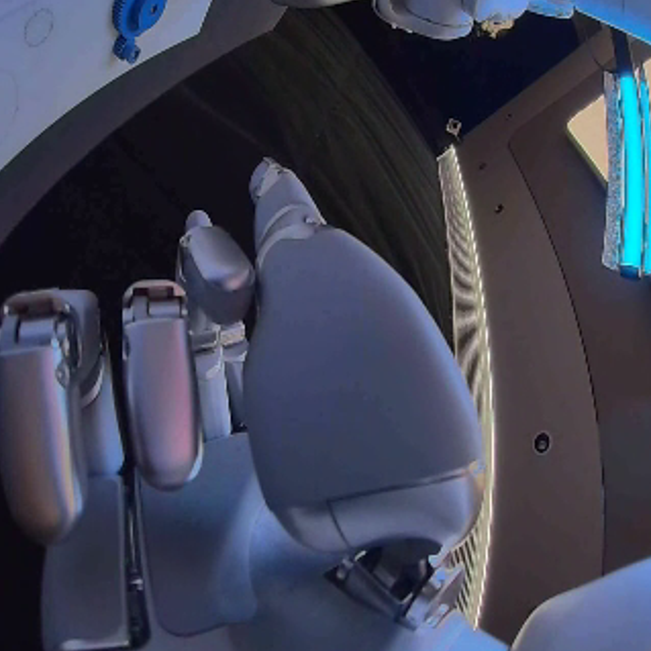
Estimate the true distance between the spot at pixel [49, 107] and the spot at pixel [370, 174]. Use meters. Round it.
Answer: Looks like 1.45 m.
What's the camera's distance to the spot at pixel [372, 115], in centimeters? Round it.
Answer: Around 172 cm.
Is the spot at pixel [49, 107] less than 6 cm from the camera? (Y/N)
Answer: N
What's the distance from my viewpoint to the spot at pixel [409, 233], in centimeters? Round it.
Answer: I'd estimate 153 cm.
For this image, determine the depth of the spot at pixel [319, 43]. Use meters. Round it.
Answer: Close to 1.51 m.
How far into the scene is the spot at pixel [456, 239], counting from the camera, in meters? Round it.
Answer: About 1.95 m from the camera.
